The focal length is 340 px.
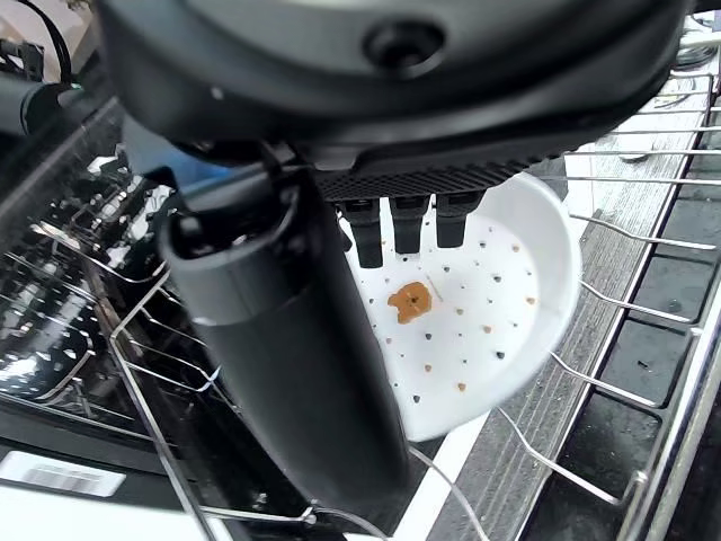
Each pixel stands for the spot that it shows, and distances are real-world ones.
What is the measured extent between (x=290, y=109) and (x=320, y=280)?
0.094ft

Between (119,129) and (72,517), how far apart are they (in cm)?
22.4

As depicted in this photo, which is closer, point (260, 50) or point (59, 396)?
point (260, 50)

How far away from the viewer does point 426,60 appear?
46 millimetres

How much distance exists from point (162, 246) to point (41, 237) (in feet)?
0.588

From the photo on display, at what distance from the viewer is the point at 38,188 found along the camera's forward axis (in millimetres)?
169

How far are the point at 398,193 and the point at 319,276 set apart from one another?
0.038 meters

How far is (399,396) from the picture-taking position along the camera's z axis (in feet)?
0.512

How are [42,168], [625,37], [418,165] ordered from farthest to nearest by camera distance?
[42,168]
[418,165]
[625,37]

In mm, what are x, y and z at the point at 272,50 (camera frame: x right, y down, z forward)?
(-11, -30, 44)

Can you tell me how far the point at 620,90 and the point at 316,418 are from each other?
81 millimetres

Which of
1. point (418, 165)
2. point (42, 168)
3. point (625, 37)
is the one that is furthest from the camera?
point (42, 168)

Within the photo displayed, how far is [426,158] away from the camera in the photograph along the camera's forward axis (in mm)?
63

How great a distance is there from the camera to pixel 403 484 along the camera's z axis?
0.335 ft

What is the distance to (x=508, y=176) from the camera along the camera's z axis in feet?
0.258

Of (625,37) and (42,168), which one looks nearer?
(625,37)

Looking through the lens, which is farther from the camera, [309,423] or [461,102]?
[309,423]

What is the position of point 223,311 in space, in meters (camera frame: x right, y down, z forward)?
(-0.024, 0.005, 0.061)

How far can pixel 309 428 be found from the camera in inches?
3.16

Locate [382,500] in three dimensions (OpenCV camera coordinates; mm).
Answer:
(7, 64, 100)

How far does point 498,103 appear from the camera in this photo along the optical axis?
48 millimetres

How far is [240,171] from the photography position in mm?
55

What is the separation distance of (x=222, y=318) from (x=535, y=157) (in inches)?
2.54
